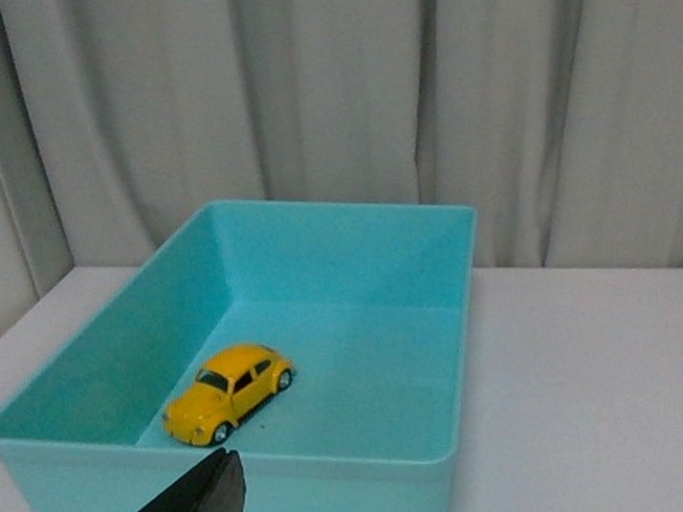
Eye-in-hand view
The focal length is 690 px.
Does the turquoise bin seen at (356, 290) need to move down or up in the image so that it reaches the toy seen at (242, 376)?
down

Which way, left or right, should the turquoise bin seen at (356, 290) be dragged across the image to reach the toy seen at (242, 376)?
left

Is the toy seen at (242, 376) less than 6.2 cm in width? Answer yes or no.
yes

